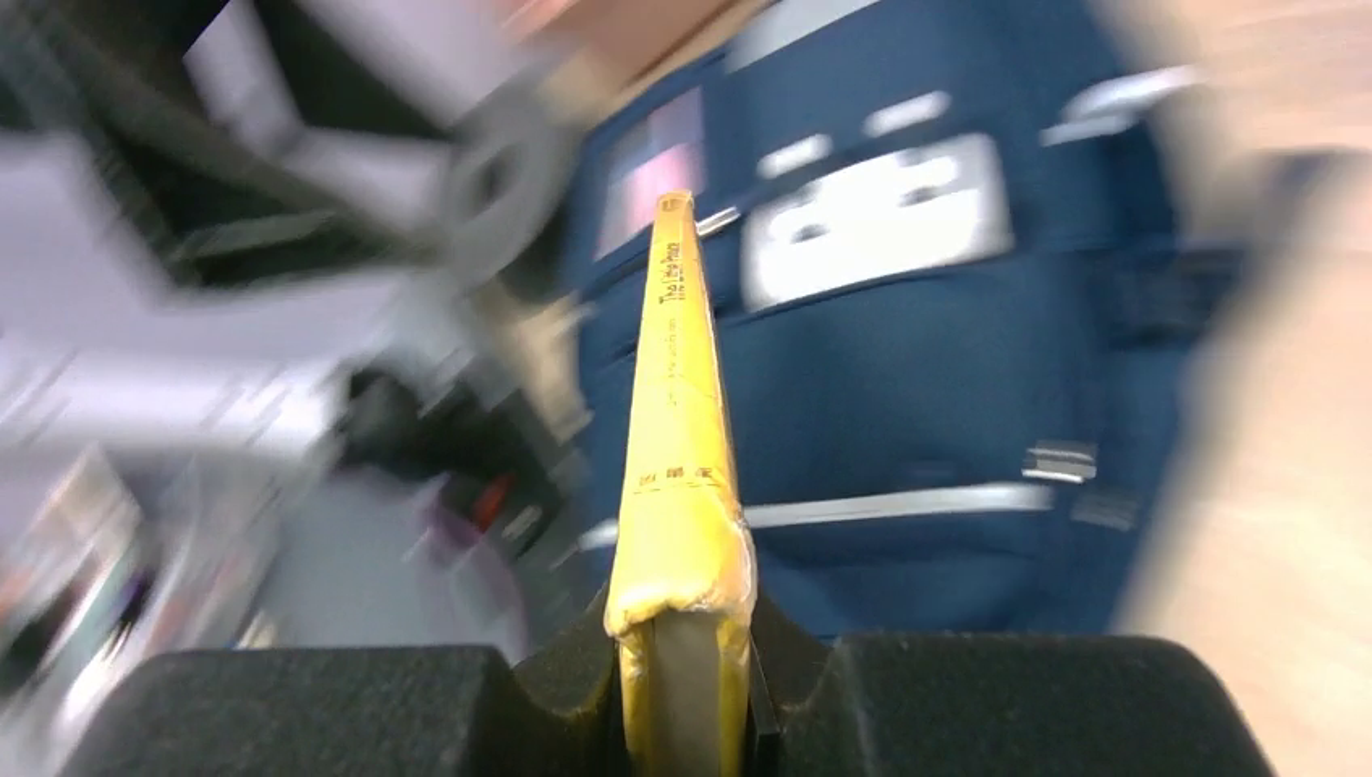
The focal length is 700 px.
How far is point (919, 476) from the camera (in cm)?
29.3
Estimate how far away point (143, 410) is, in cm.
43.9
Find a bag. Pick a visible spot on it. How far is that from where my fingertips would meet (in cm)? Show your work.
Where the fingertips would meet: at (687, 570), depth ≈ 14.6 cm
Bag: at (965, 306), depth ≈ 30.4 cm
Ahead = object depth − fingertip depth = 30.4 − 14.6 = 15.8 cm
Right of the fingertips ≈ 11.8 cm
Down from the fingertips ≈ -7.5 cm
Total distance = √(ahead² + right² + down²) = √(15.8² + 11.8² + (-7.5)²) = 21.1 cm
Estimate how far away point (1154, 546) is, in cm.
29.7
